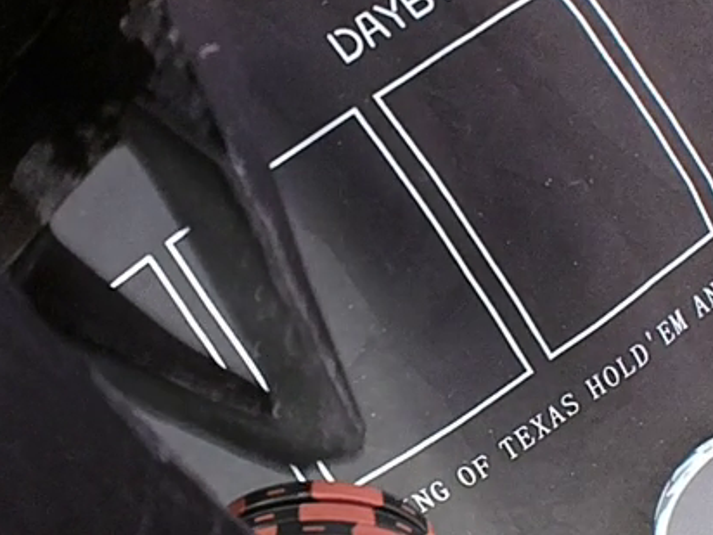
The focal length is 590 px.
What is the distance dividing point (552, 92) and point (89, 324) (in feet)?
0.47

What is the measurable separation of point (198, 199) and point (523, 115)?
12.5cm

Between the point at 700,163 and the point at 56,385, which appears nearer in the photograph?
the point at 56,385

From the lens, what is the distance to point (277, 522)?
0.07m

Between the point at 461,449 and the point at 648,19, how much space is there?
15.0 cm

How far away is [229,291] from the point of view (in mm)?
80

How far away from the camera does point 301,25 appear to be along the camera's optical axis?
0.17m

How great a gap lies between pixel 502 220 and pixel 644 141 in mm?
54

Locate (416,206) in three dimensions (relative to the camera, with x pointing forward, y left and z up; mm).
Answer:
(171, -17, 18)

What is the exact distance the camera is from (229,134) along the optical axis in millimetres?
69

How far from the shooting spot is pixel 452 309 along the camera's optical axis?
6.76 inches

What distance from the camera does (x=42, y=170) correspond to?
0.07m

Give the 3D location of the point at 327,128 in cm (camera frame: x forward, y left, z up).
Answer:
(17.1, 0.8, 4.1)

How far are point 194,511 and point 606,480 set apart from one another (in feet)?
0.55

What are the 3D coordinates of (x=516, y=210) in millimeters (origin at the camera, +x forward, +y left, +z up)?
(170, -47, 17)

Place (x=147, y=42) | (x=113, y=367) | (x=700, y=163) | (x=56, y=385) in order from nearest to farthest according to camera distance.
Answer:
(x=56, y=385), (x=147, y=42), (x=113, y=367), (x=700, y=163)

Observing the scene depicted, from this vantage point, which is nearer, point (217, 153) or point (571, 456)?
point (217, 153)

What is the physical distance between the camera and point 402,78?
170 millimetres

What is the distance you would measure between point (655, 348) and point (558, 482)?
0.05 metres

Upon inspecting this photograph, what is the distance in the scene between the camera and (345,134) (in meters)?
0.17

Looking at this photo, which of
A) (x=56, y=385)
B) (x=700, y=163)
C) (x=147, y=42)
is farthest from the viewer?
(x=700, y=163)

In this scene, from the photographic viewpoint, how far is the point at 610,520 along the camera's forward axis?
0.17 meters

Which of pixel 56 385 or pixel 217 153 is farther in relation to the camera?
pixel 217 153
